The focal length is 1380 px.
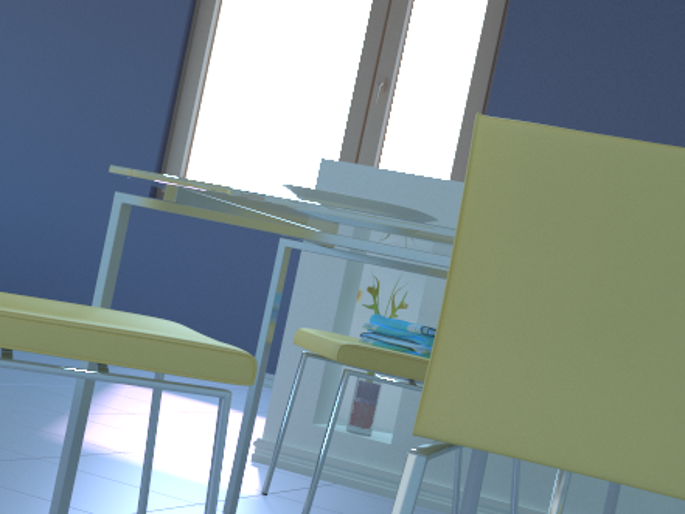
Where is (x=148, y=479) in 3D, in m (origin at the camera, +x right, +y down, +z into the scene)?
(-0.28, 0.32, 2.00)

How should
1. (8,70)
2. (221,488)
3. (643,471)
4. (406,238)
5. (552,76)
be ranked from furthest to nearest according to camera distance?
(8,70)
(552,76)
(221,488)
(406,238)
(643,471)

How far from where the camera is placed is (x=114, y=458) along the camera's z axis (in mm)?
3082

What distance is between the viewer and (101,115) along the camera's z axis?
251 inches

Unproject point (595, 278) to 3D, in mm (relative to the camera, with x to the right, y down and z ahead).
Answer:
(274, 24, 1493)

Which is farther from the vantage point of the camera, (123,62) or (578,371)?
(123,62)

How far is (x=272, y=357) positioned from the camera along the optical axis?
5.94m

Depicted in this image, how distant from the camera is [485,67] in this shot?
18.9 ft

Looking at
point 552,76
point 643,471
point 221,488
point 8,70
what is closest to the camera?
point 643,471

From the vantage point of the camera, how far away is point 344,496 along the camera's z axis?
325 centimetres

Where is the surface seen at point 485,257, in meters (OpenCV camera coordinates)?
(0.16, 0.00, 1.54)

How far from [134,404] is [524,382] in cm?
286

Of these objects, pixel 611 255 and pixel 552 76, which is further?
pixel 552 76

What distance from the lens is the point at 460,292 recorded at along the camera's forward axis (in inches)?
61.6

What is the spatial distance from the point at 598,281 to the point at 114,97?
509cm

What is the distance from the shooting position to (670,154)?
4.74 ft

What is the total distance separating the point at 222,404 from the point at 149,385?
0.09 metres

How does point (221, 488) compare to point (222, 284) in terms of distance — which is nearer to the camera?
point (221, 488)

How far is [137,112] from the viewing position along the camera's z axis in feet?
20.7

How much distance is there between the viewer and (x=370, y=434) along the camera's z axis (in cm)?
347

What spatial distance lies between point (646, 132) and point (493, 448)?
162 inches

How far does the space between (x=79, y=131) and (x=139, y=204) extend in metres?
4.43

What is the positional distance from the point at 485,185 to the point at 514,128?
0.07m
